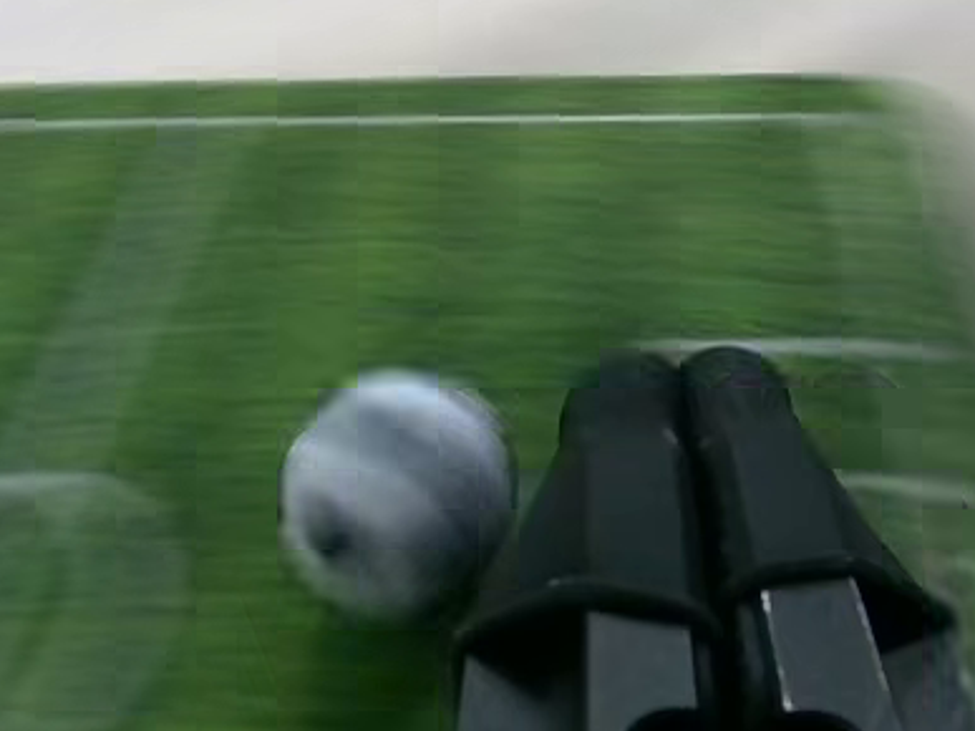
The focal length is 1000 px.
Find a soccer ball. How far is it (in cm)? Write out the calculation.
Position in the image: (396, 492)
Edges: (306, 584), (486, 404)
Size in the image = √((486 − 306)² + (584 − 404)²) = 255 px
Physical size ≈ 2.5 cm
Distance from the camera = focal length × physical size / size in the image = 1000 × 2.5 / 255 = 9.8 cm
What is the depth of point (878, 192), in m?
0.144
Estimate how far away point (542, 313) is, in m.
0.130
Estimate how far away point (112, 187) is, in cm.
14.8
